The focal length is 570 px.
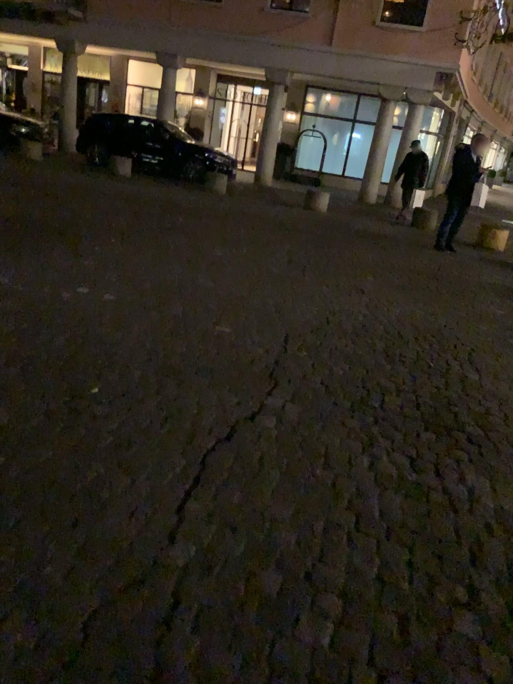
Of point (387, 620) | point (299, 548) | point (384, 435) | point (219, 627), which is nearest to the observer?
point (219, 627)

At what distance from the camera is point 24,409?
2.30 metres

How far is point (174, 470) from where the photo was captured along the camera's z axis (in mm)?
2078

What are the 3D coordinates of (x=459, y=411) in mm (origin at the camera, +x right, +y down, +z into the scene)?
(1099, 414, 3062)

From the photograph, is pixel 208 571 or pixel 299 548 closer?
pixel 208 571

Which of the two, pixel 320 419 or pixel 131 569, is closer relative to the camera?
pixel 131 569

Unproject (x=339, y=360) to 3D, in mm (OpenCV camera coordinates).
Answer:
(507, 159, 3441)

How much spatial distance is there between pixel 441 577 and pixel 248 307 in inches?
105

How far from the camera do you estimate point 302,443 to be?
7.96ft

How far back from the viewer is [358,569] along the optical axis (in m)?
1.75

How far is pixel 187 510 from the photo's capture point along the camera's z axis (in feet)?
6.16

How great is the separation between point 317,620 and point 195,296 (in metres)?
2.93

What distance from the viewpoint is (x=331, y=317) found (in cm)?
426

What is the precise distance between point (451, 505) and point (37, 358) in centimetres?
197

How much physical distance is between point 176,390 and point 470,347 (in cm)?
244

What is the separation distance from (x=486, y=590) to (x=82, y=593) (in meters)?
1.20

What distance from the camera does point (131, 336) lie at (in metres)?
3.22

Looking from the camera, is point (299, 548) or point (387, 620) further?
point (299, 548)

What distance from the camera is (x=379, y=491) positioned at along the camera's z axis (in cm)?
218

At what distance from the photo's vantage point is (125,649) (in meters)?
1.35

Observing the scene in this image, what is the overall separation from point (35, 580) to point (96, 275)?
304 centimetres

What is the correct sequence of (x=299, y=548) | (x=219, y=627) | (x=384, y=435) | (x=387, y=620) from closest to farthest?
(x=219, y=627)
(x=387, y=620)
(x=299, y=548)
(x=384, y=435)

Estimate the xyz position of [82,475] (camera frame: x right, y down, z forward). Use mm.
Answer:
(-593, 485, 1953)
